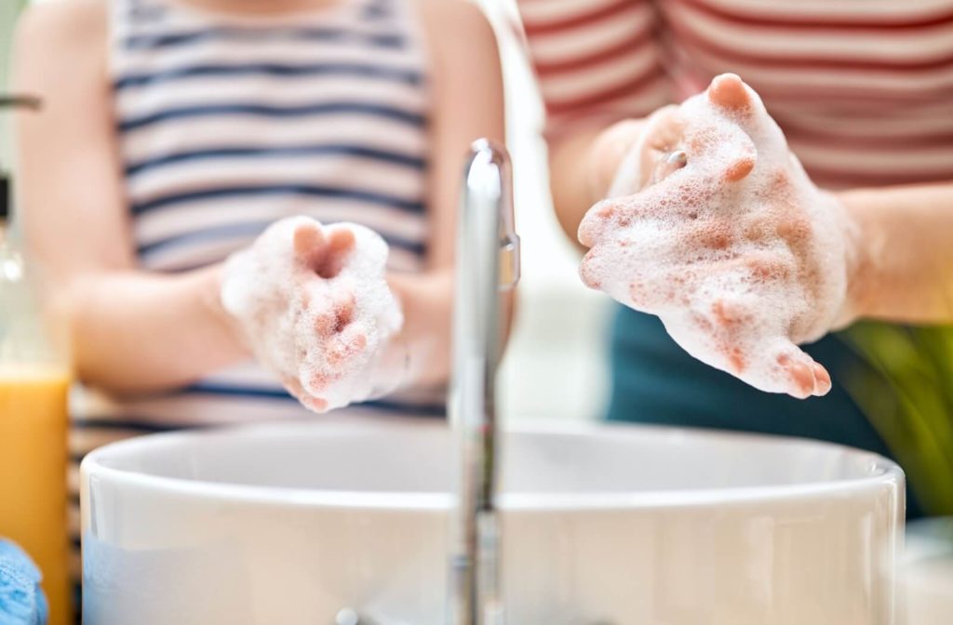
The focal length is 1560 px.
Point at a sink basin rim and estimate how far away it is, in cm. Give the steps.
Pixel: (510, 503)
Endpoints: (81, 469), (899, 480)
Size in pixels = sqrt((899 - 81)**2 + (480 - 469)**2) = 818 px
Real size ~ 41.0 cm
Depth = focal length * real size / size in pixels = 1560 * 41.0 / 818 = 78.2 cm
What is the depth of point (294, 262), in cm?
85.1
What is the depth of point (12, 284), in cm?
108.2
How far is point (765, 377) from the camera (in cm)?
77.2
